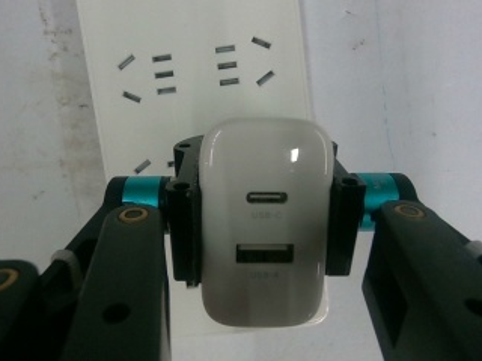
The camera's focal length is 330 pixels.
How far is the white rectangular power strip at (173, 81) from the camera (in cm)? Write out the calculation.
Real size ≈ 8.5 cm
Endpoints: (94, 91), (306, 66)
Apparent size = √((306 - 94)² + (91 - 66)²) = 213 px
Depth = focal length × real size / apparent size = 330 × 8.5 / 213 = 13.2 cm
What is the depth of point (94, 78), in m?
0.131
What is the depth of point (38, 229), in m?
0.168
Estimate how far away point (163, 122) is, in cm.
13.2
